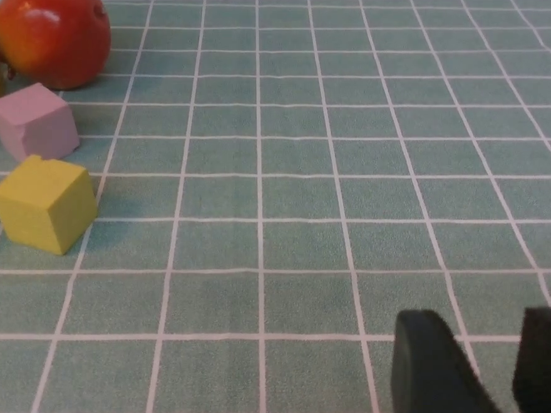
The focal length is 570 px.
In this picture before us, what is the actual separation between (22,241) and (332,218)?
0.570 feet

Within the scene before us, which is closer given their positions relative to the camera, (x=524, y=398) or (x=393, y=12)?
(x=524, y=398)

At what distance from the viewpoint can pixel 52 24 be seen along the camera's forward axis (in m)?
0.37

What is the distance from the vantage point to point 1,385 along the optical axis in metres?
0.25

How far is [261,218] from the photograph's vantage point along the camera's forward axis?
33.0 centimetres

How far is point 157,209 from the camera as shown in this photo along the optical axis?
1.094 feet

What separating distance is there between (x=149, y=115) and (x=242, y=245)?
14.5 cm

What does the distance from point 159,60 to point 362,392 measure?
322 millimetres

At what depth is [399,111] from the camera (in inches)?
16.31

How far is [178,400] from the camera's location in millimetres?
246

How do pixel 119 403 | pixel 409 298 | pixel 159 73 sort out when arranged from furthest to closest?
1. pixel 159 73
2. pixel 409 298
3. pixel 119 403

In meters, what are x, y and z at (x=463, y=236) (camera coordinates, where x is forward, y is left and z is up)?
(0.323, -0.105, -0.017)

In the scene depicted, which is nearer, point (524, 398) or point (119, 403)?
point (524, 398)

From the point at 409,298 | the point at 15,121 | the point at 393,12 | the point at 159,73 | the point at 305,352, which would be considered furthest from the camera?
the point at 393,12

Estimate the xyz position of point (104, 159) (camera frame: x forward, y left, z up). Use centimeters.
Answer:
(36.7, 11.2, 3.0)

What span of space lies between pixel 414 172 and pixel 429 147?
0.03 m

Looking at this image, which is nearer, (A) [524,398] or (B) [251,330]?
(A) [524,398]

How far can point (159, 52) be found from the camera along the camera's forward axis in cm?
47.3

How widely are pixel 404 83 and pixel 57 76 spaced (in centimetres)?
25.7

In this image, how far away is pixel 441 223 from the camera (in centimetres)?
33.1

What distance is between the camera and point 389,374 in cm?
25.7

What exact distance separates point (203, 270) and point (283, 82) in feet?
0.65

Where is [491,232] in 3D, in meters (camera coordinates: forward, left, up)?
(0.326, -0.122, -0.015)
